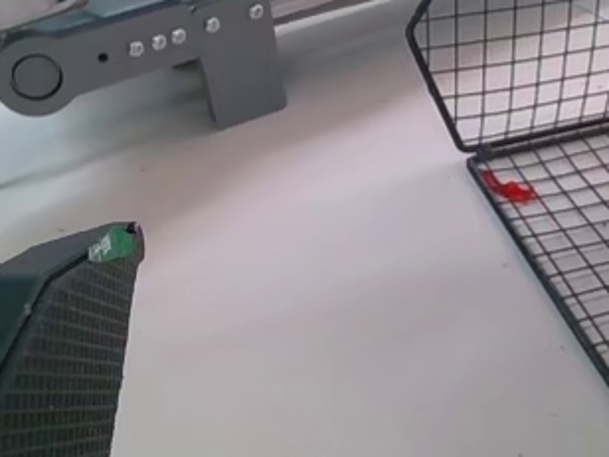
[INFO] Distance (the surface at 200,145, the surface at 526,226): 7 inches
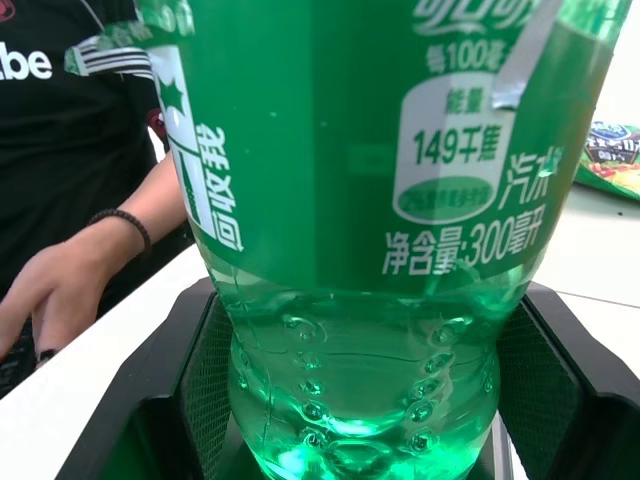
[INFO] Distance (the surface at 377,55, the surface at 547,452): 3 inches
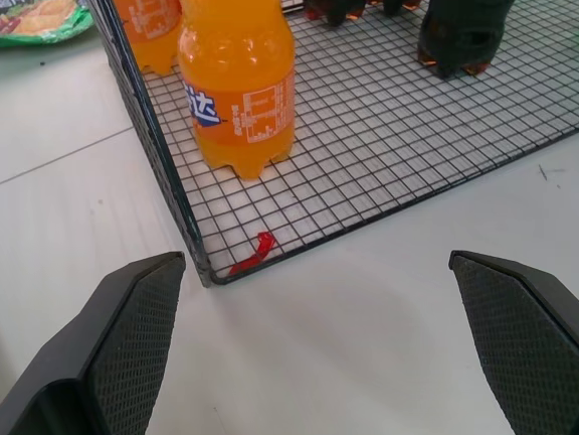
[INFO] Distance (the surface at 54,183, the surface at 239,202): 5 inches
